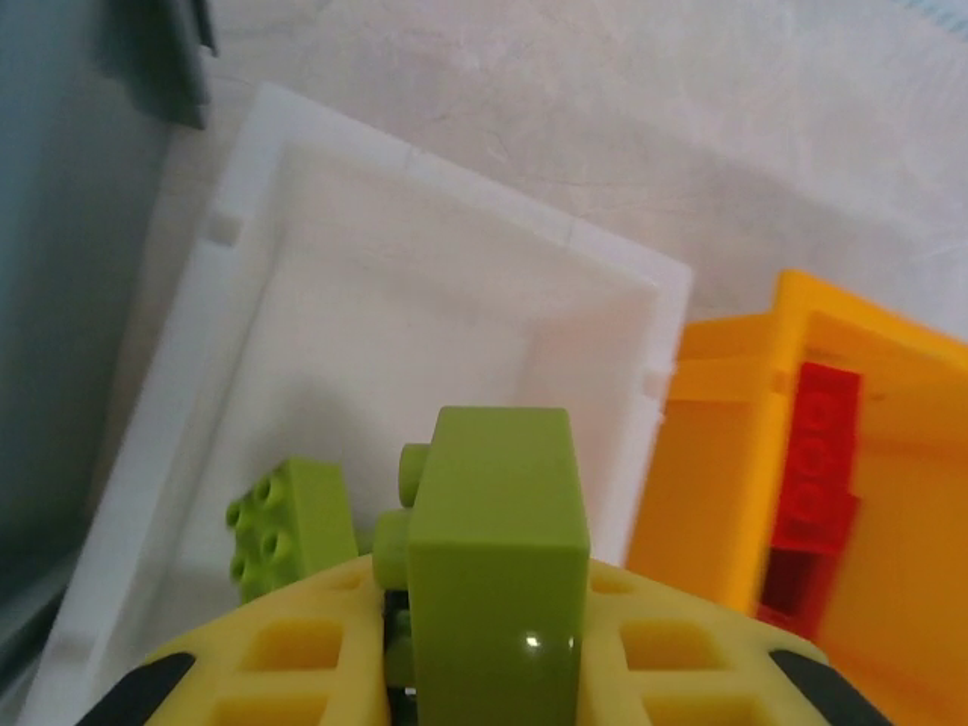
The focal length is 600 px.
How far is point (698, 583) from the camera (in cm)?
17.3
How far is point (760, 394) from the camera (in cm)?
17.1
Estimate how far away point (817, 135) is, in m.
0.282
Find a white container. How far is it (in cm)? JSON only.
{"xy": [371, 286], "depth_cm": 21.0}
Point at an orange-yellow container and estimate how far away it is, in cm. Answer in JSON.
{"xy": [893, 631], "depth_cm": 22.1}
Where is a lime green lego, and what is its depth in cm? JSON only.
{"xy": [291, 525], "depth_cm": 16.2}
